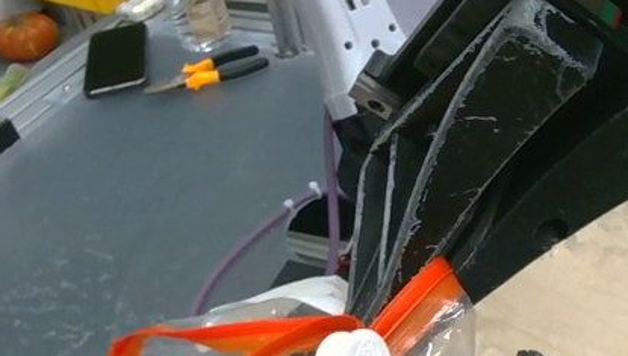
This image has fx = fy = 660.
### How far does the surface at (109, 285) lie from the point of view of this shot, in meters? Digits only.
0.577

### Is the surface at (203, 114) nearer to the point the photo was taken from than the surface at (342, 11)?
no

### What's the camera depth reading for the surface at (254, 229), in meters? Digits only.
0.594

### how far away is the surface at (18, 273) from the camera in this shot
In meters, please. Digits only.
0.611

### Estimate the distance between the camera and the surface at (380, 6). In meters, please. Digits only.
0.448

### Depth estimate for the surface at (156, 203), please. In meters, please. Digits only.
0.646

